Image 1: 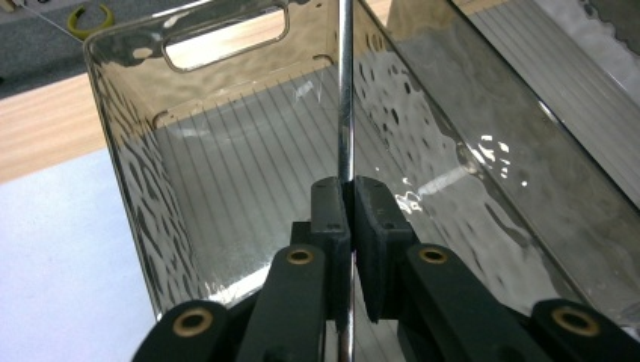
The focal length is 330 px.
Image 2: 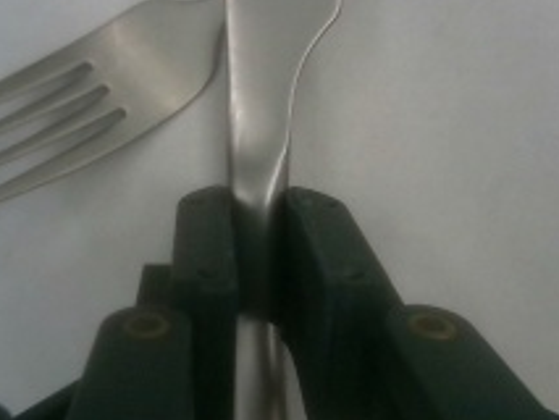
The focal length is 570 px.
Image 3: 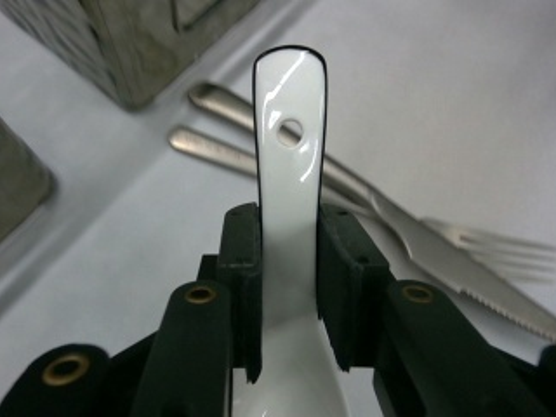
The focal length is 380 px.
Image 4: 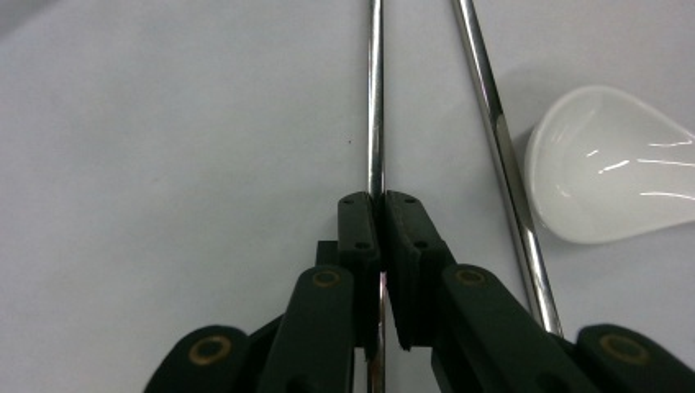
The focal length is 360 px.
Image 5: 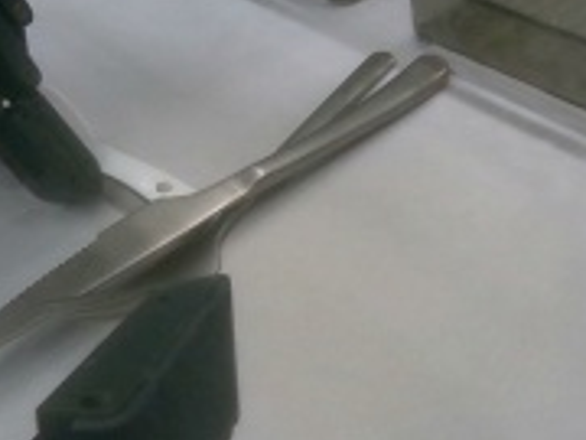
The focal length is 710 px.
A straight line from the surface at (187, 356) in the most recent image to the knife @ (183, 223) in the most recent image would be 0.173 m long.
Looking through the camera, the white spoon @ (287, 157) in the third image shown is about 0.088 m away.
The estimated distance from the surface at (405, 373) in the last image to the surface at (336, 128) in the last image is 0.116 m.
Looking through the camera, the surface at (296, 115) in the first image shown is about 0.246 m away.
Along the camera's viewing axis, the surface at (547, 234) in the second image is 0.127 m out.
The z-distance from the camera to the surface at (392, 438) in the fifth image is 0.191 m.
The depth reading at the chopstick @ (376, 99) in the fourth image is 0.108 m.
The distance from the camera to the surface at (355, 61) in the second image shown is 0.122 m.
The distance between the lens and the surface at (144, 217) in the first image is 0.149 m.
